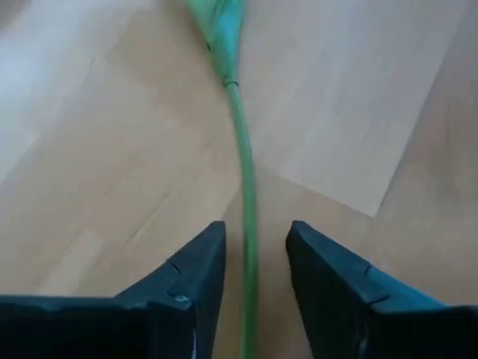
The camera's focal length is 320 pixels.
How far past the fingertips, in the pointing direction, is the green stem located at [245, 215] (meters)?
approximately 0.01 meters
